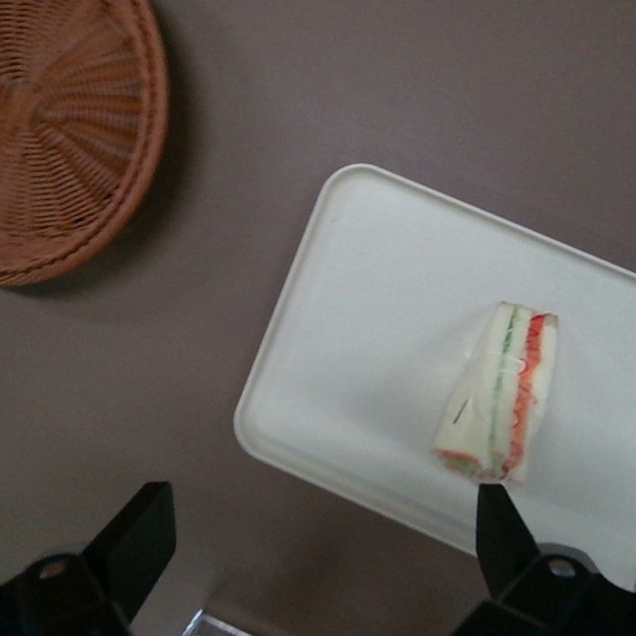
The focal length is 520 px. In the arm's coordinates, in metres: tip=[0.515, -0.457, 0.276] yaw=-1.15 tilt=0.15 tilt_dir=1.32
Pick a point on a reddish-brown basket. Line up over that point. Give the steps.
Reddish-brown basket: pixel (35, 131)
Where the gripper would land: (389, 362)
Offset right in the image ≈ -0.298 m
Offset up in the image ≈ 0.199 m
Image right, in the arm's axes = (cos(yaw), sin(yaw)) = (cos(-1.15), sin(-1.15)) = (0.408, -0.913)
Image up, in the arm's axes = (-sin(yaw), cos(yaw)) = (0.913, 0.408)
Move = offset right × image right + offset up × image up = -0.298 × (0.408, -0.913) + 0.199 × (0.913, 0.408) = (0.060, 0.353) m
New position = tip + move = (0.515, -0.457) + (0.060, 0.353) = (0.575, -0.104) m
Distance to move = √(0.060² + 0.353²) = 0.358 m
Lined up to begin with (within 0.02 m)? 0.358 ≥ 0.02, so no
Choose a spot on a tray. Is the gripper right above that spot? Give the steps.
Tray: pixel (365, 306)
Where the gripper would land: (389, 362)
Offset right in the image ≈ -0.019 m
Offset up in the image ≈ 0.047 m
Image right, in the arm's axes = (cos(yaw), sin(yaw)) = (cos(-1.15), sin(-1.15)) = (0.408, -0.913)
Image up, in the arm's axes = (-sin(yaw), cos(yaw)) = (0.913, 0.408)
Move = offset right × image right + offset up × image up = -0.019 × (0.408, -0.913) + 0.047 × (0.913, 0.408) = (0.035, 0.037) m
New position = tip + move = (0.515, -0.457) + (0.035, 0.037) = (0.550, -0.420) m
Distance to move = √(0.035² + 0.037²) = 0.051 m
Lined up (within 0.02 m)? 0.051 ≥ 0.02, so no
